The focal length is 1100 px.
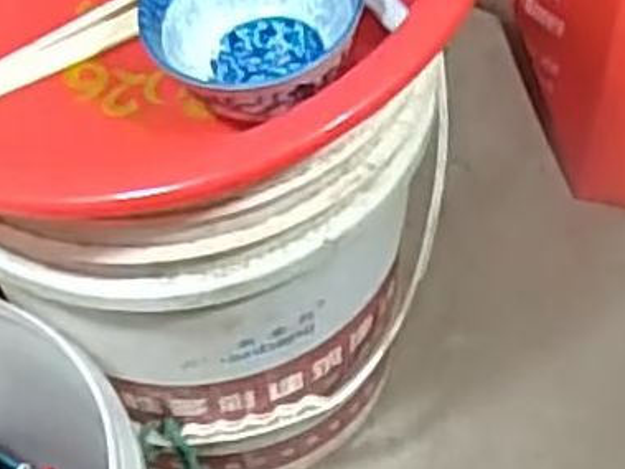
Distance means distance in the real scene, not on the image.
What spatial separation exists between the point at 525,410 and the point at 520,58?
35.4 cm

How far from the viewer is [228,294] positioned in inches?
22.20

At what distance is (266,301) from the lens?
1.964ft

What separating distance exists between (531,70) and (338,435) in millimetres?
417

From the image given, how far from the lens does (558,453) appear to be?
2.735ft

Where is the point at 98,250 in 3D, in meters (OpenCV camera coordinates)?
(-0.105, 0.008, 0.537)

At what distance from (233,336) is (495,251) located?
0.37 meters

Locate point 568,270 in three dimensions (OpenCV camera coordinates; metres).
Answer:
(0.213, 0.030, 0.921)

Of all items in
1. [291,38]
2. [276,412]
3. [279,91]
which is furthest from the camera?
[276,412]

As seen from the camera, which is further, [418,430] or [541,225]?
[541,225]

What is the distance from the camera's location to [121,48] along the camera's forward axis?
626 mm

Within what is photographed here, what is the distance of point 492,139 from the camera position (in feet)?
3.23

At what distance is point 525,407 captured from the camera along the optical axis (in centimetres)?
85.4

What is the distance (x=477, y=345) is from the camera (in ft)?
2.87

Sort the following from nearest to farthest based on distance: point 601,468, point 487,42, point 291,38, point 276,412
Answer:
1. point 291,38
2. point 276,412
3. point 601,468
4. point 487,42

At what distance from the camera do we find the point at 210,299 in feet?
1.84

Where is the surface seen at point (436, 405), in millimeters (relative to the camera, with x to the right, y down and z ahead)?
(95, 132, 845)

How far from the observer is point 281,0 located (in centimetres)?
60.6

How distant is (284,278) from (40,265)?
12.6 centimetres

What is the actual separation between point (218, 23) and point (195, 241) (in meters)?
0.14

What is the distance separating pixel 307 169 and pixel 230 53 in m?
0.11

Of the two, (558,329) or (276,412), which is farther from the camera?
(558,329)

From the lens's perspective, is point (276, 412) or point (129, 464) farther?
point (276, 412)
